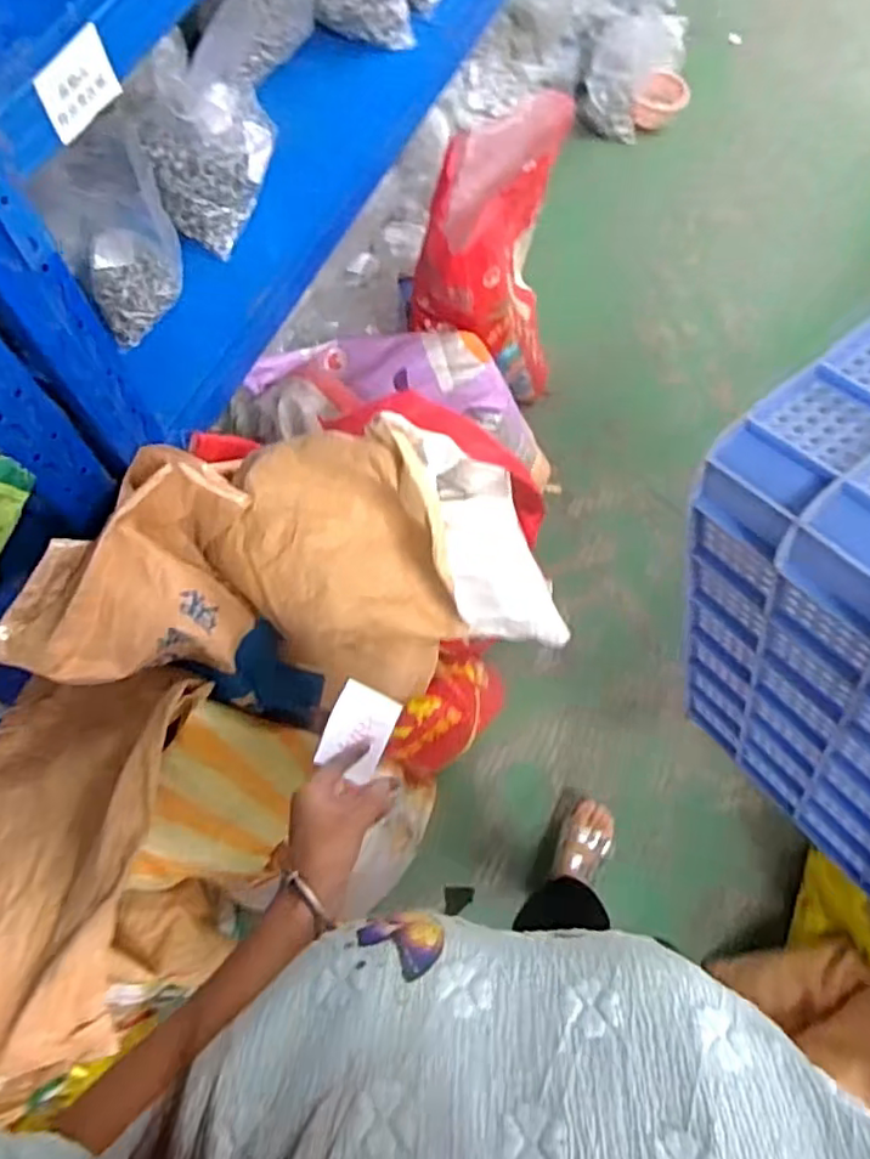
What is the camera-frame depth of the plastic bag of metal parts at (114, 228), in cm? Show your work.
Edge pixels: (63, 147), (160, 320)
Actual span across the view: about 25.8 cm
Span in pixels = sqrt((160 - 63)^2 + (320 - 147)^2) = 198 px
Focal length: about 740 px
Depth = focal length * actual span / span in pixels = 740 * 25.8 / 198 = 96.4 cm
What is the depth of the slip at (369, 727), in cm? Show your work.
Edge pixels: (384, 694), (347, 779)
Actual span across the view: about 7.5 cm
Span in pixels = sqrt((384 - 347)^2 + (779 - 694)^2) = 93 px
Depth = focal length * actual span / span in pixels = 740 * 7.5 / 93 = 59.7 cm
